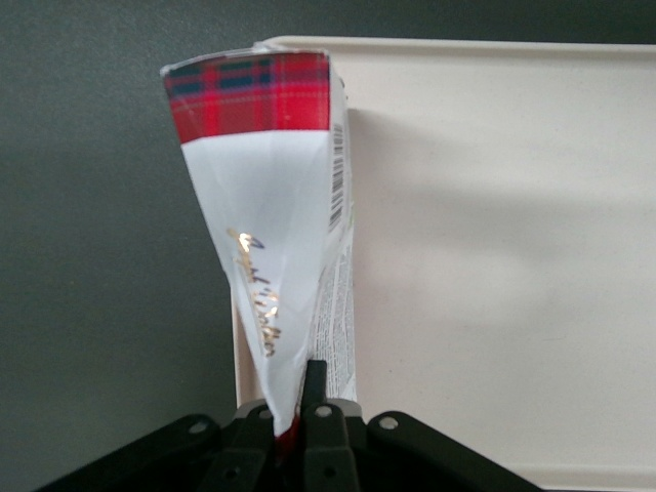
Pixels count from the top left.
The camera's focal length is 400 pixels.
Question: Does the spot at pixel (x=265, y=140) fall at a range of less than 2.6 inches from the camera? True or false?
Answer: False

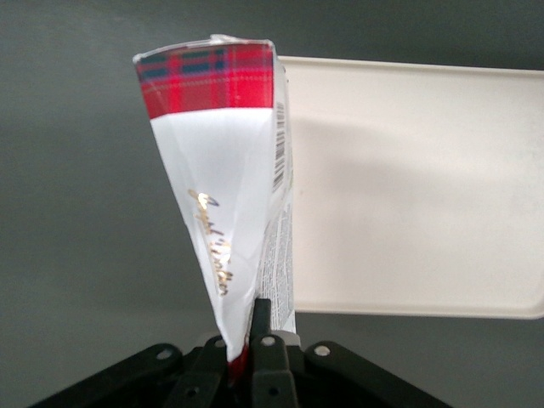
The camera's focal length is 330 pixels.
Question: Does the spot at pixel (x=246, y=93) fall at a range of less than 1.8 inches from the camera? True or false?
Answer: False

